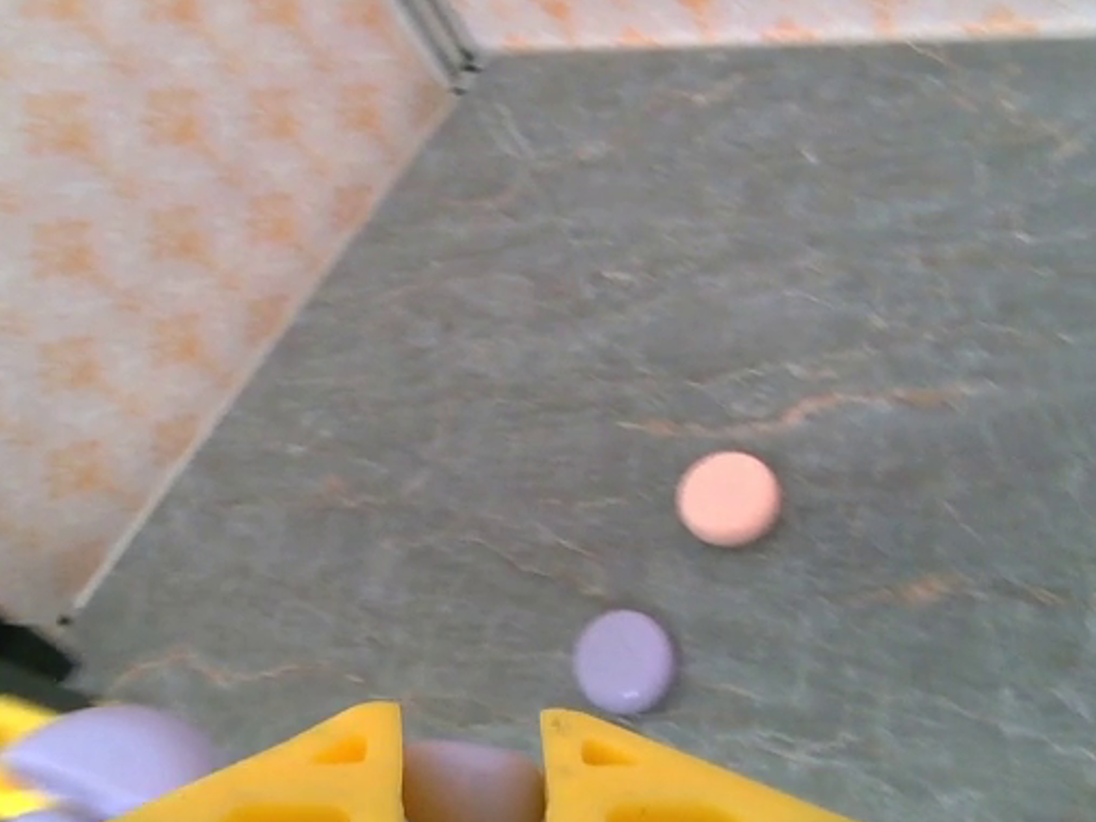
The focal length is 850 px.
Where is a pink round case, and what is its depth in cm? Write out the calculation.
Position in the image: (729, 496)
Endpoints: (694, 464), (765, 535)
Size in the image = √((765 − 694)² + (535 − 464)²) = 100 px
Real size ≈ 5.0 cm
Distance from the camera = focal length × real size / size in the image = 850 × 5.0 / 100 = 42.5 cm
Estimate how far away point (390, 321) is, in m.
0.667
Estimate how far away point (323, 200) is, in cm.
82.7
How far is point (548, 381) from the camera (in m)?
0.546
